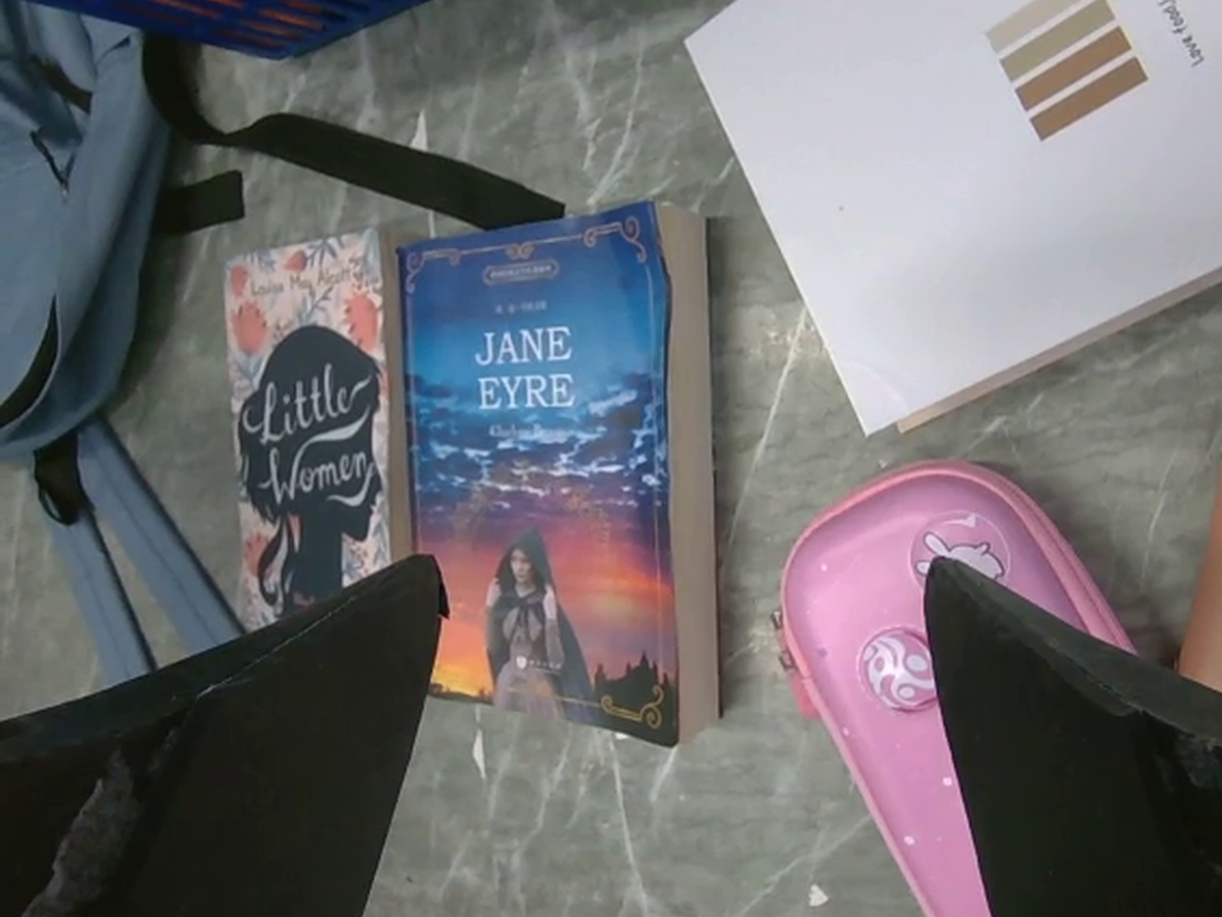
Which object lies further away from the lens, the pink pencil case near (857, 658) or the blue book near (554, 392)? blue book
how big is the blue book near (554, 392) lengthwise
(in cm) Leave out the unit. 20.6
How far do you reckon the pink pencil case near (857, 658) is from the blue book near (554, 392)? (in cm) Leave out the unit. 16.0
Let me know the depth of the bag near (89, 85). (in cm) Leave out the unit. 47.4
